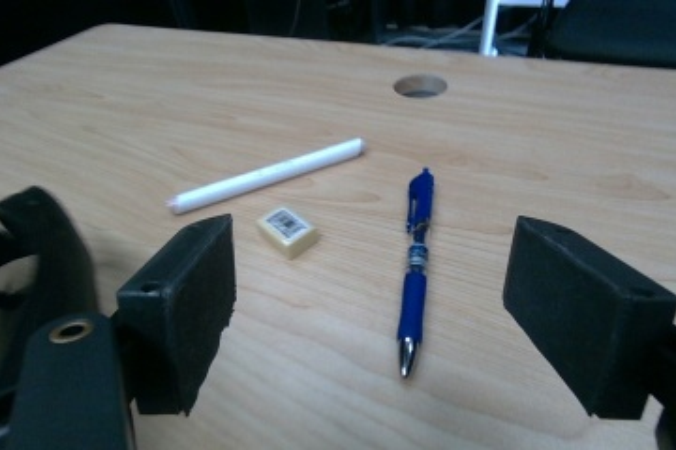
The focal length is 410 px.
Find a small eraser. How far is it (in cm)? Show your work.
Pixel: (288, 229)
Edges: (273, 244), (299, 218)
Size in pixels = sqrt((299 - 273)^2 + (244 - 218)^2) = 37 px
Physical size ≈ 2.2 cm
Depth = focal length * physical size / size in pixels = 410 * 2.2 / 37 = 24.4 cm
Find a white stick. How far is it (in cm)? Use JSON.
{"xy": [230, 188], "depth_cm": 28.1}
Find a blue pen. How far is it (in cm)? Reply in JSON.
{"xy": [419, 188], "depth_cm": 26.0}
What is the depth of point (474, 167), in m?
0.28
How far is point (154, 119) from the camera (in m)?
0.39
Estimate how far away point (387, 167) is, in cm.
29.4
